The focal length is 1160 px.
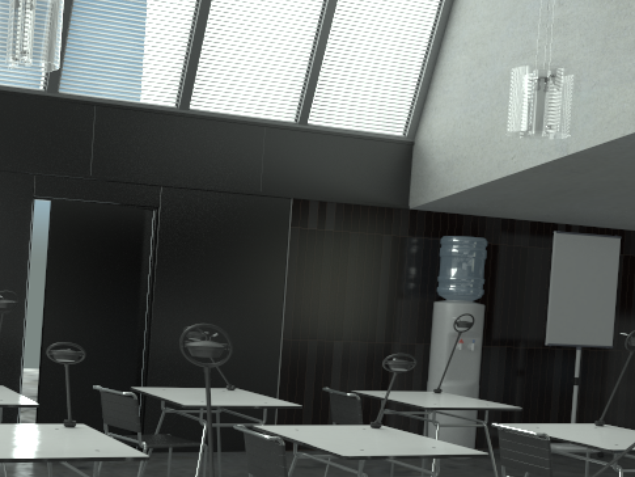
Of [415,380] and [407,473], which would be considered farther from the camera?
[415,380]

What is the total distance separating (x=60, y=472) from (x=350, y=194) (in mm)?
3251

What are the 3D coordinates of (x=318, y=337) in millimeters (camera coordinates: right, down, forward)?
(9, 783, 9155)

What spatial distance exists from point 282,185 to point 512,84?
2.77 meters

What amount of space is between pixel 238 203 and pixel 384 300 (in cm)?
149

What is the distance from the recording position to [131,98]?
850 centimetres

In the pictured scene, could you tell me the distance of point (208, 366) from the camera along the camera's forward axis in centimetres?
324

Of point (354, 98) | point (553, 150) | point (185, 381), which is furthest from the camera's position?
point (354, 98)

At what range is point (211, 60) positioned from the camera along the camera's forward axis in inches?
341

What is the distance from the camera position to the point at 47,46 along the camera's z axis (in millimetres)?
5228

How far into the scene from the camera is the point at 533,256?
10.1 m

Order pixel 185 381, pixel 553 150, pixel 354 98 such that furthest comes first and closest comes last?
pixel 354 98, pixel 185 381, pixel 553 150

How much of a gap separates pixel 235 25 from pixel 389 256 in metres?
2.24

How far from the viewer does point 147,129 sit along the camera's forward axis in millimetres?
8514

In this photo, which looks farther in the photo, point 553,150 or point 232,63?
point 232,63

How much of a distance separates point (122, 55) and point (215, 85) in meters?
0.76

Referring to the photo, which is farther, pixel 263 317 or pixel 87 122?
pixel 263 317

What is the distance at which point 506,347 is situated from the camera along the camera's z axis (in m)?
10.0

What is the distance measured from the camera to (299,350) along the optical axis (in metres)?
9.07

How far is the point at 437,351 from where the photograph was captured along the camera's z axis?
366 inches

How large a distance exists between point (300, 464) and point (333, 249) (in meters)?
1.77

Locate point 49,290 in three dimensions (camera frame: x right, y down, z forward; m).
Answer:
(-1.85, 0.36, 7.94)

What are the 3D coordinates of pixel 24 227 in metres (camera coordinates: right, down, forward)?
(-2.05, -0.08, 8.10)
